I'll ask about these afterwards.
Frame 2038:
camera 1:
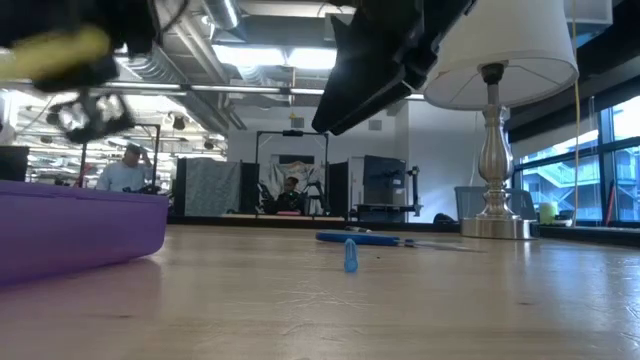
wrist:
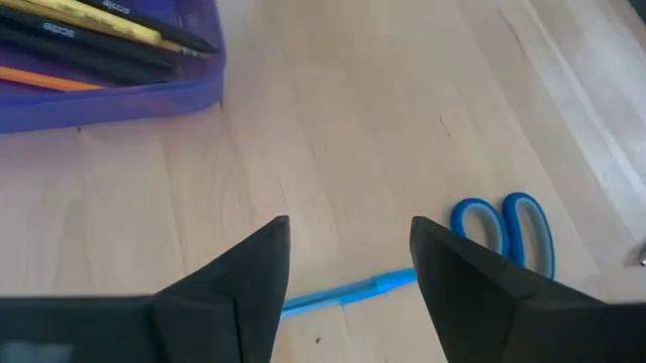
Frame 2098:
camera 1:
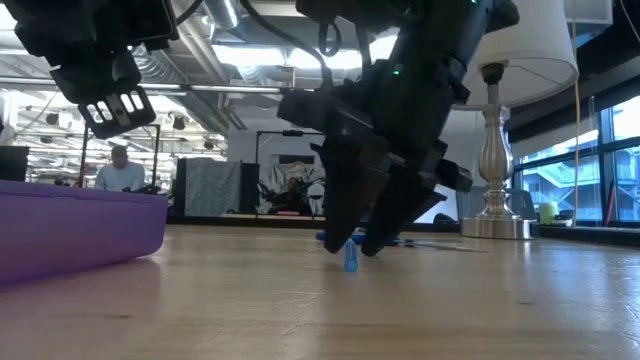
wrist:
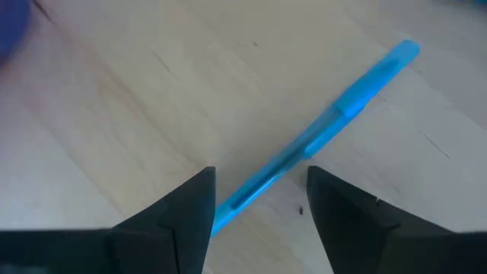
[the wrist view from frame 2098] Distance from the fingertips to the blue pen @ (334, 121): 3.8 centimetres.
